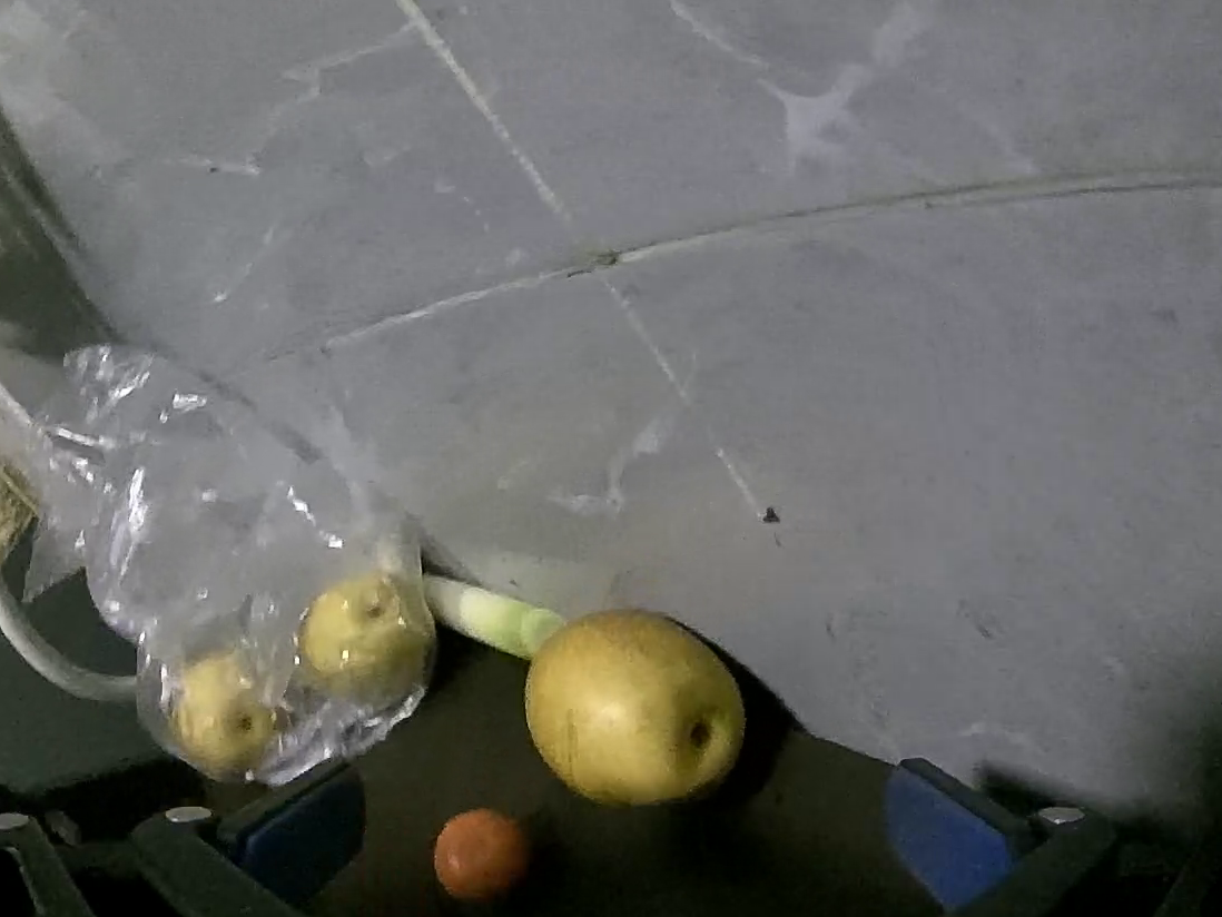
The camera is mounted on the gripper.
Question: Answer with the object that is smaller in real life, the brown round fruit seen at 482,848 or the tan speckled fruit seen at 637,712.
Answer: brown round fruit

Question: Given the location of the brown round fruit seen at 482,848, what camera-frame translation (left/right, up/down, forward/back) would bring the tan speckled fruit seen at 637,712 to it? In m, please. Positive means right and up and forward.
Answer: [-0.043, -0.045, 0.030]

